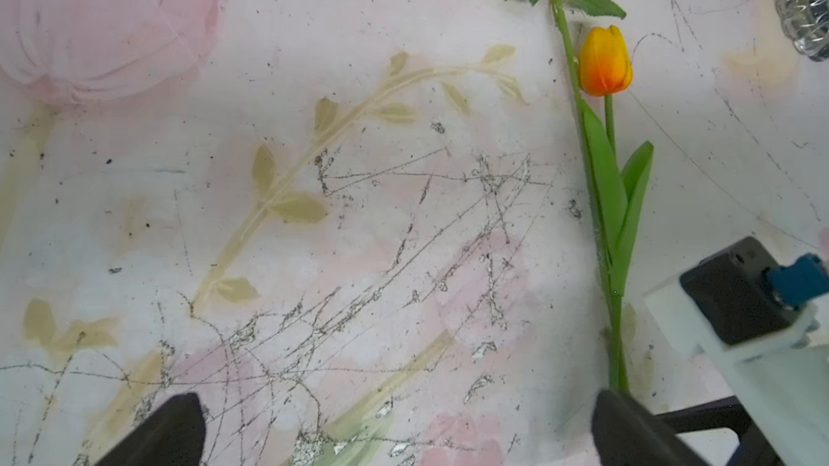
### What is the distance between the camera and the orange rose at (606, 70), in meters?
0.277 meters

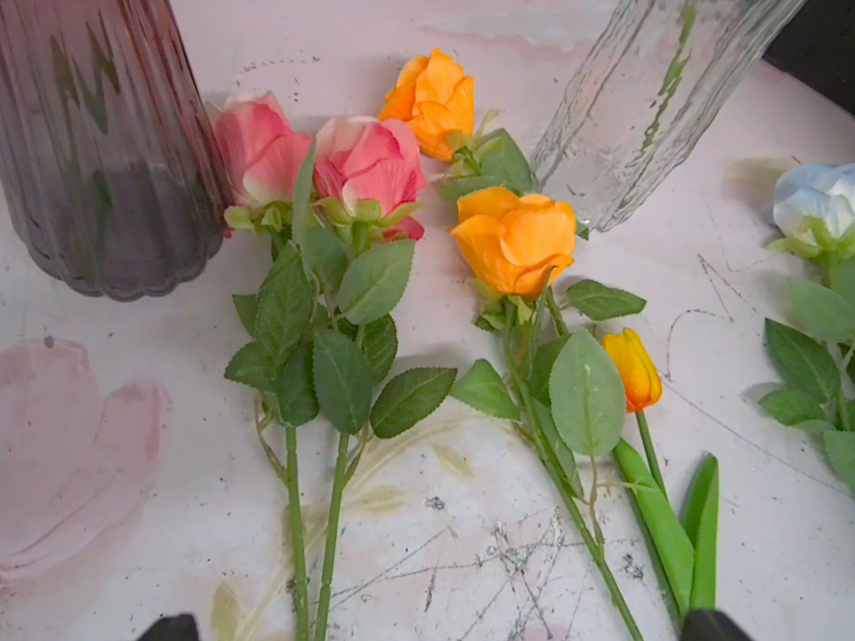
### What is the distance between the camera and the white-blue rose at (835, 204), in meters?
0.403 meters

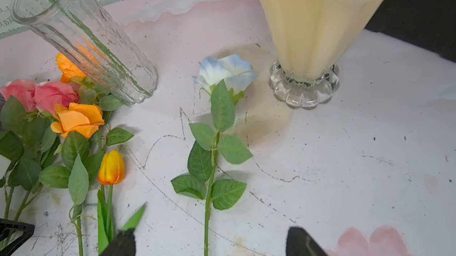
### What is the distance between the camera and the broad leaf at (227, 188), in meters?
0.300 meters

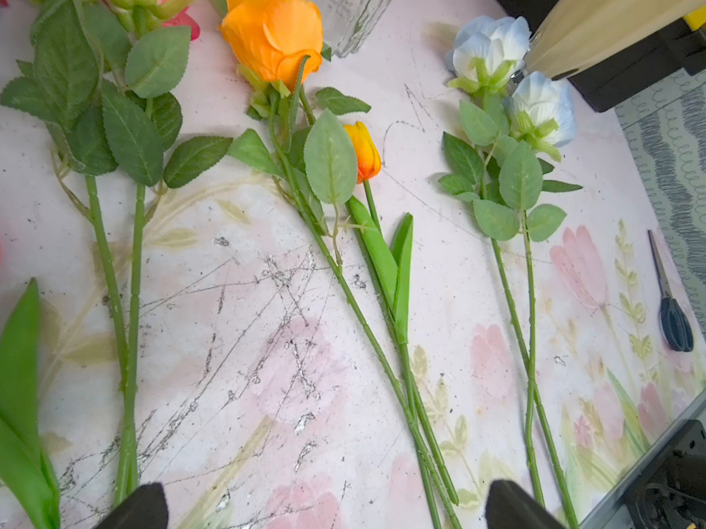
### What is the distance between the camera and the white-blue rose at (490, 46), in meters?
0.360 meters

